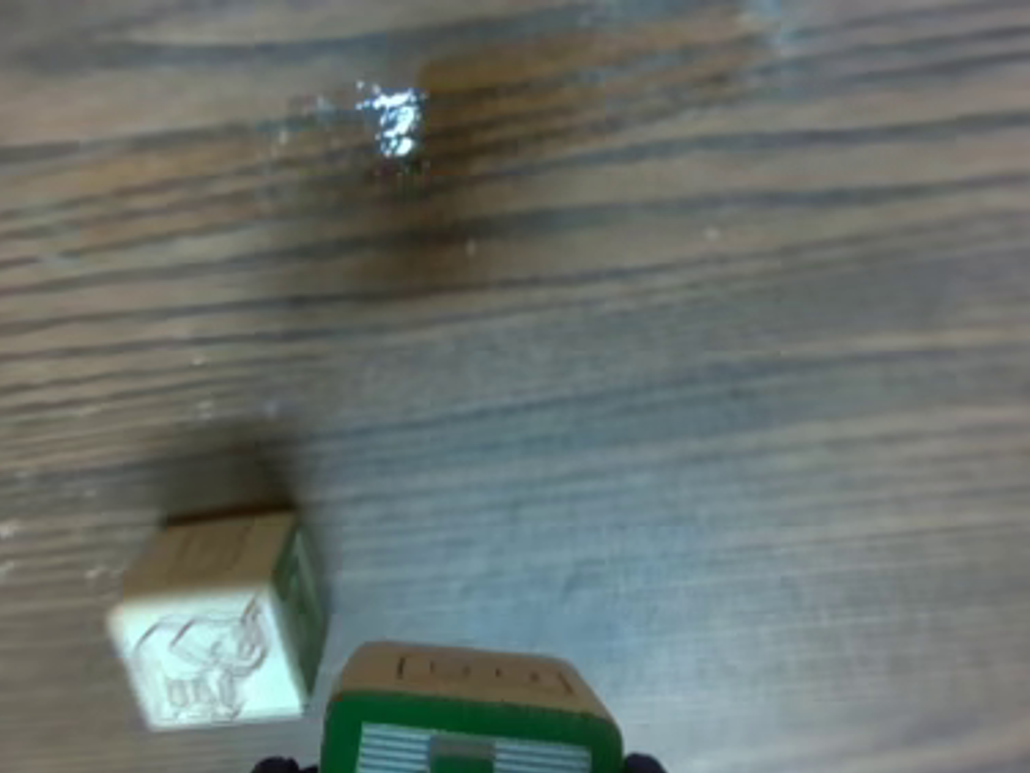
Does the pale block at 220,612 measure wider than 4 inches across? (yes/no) No.
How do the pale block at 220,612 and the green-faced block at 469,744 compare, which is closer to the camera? The green-faced block.
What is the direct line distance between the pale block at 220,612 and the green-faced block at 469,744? Approximately 3.4 inches.
